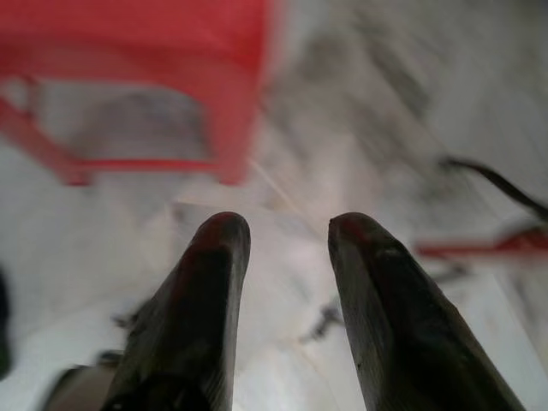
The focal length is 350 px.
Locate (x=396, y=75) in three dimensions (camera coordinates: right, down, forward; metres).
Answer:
(0.293, -0.276, 0.800)

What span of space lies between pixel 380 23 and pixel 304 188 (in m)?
0.427

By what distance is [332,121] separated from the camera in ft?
2.580

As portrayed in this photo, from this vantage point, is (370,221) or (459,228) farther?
(459,228)

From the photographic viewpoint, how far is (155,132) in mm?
759

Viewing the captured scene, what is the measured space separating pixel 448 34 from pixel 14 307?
1.061 m

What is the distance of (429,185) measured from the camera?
2.636 feet

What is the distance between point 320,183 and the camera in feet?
2.505

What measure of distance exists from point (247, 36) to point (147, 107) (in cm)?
61.8

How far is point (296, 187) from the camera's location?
0.745 m

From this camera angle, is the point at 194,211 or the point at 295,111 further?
the point at 295,111

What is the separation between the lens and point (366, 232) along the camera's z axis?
3.22 inches

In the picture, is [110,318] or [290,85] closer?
[110,318]

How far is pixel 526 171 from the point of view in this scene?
0.839 m

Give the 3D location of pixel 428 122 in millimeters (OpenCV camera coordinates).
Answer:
(370, -168, 806)

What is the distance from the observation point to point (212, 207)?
2.211 feet

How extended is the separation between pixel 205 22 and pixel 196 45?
16mm
